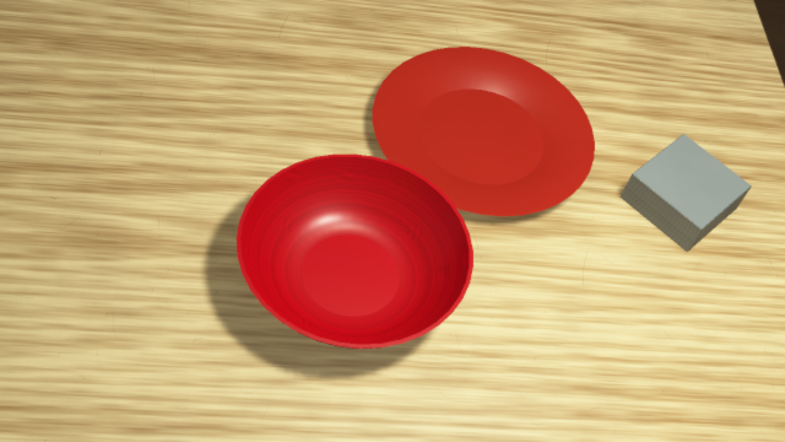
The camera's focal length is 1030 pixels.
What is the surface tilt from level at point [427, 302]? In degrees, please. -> 41°
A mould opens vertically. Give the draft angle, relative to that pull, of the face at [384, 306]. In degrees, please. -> 88°
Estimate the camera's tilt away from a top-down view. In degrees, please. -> 38°
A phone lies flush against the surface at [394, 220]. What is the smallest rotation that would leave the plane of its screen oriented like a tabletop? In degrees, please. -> 38°
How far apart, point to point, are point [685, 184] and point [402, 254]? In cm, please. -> 24.2 centimeters
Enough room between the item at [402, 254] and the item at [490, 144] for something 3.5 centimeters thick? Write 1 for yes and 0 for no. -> 0
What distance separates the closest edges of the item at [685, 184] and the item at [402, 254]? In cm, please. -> 16.2 centimeters
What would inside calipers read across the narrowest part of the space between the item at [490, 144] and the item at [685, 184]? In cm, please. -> 3.1 centimeters
